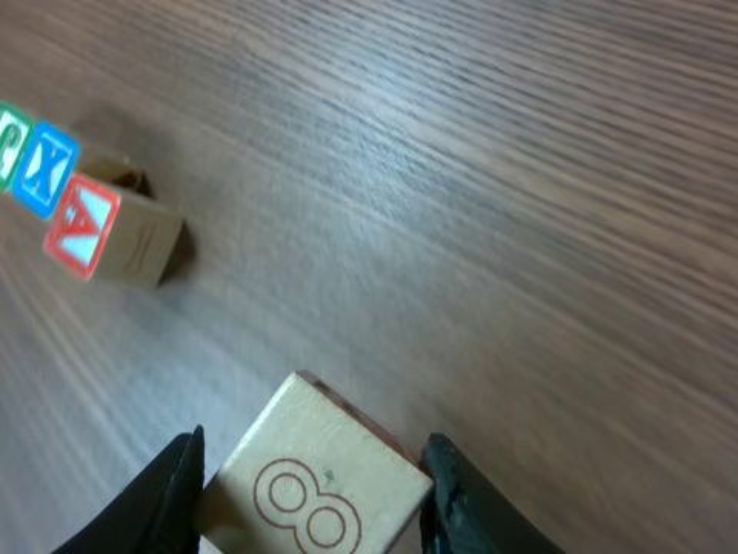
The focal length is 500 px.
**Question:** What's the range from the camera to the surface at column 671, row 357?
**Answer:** about 12.2cm

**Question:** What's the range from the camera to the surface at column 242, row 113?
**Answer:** about 17.5cm

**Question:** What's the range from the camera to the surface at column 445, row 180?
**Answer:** about 14.6cm

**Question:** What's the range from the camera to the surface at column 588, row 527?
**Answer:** about 12.3cm

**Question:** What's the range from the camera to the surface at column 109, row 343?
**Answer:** about 18.6cm

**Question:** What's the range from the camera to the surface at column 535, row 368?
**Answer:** about 13.1cm

